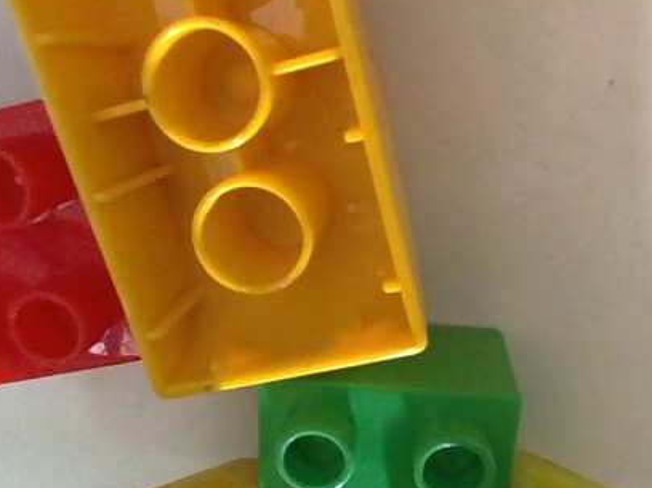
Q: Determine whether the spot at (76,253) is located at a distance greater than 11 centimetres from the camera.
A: Nope
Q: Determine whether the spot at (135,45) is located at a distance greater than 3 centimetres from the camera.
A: Yep
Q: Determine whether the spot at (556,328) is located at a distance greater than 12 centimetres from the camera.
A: Nope
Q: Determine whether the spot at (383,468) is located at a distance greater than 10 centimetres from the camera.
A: Nope
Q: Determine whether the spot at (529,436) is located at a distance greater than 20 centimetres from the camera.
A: Nope
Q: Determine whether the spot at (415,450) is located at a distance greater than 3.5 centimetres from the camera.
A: Yep
